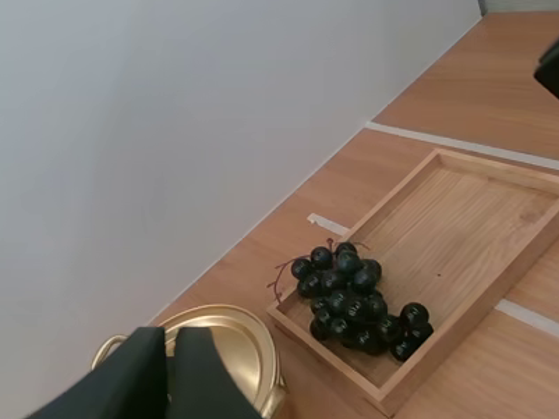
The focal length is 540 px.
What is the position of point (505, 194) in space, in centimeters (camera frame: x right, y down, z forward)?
(21.4, -1.5, 53.7)

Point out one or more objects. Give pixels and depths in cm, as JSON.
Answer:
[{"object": "pot", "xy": [234, 347], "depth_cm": 45.5}, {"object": "grapes", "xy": [356, 305], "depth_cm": 44.1}]

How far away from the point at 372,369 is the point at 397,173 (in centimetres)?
26.4

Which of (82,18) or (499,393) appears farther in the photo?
(82,18)

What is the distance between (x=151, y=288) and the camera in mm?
627

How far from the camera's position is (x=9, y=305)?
53.3cm

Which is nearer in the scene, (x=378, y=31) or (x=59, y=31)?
(x=59, y=31)

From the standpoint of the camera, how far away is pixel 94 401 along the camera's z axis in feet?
0.26

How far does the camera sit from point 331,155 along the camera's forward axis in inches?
28.68

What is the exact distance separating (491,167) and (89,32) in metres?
0.41

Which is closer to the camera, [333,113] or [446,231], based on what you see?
[446,231]

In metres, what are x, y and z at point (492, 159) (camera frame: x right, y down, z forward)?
(0.223, -0.053, 0.593)

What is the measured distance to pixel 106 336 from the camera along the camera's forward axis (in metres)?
0.61

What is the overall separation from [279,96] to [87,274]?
305 mm

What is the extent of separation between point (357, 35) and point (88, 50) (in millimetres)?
346

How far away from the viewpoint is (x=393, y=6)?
2.365 ft

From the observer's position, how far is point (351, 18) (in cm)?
68.7

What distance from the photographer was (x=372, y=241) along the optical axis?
1.858 feet
